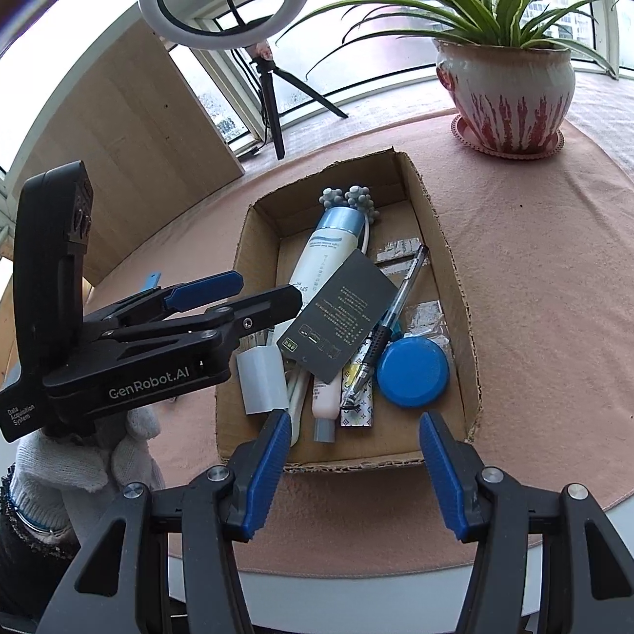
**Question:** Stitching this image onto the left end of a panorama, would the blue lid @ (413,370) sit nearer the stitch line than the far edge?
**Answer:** yes

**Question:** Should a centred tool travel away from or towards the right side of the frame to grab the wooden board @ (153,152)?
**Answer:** away from

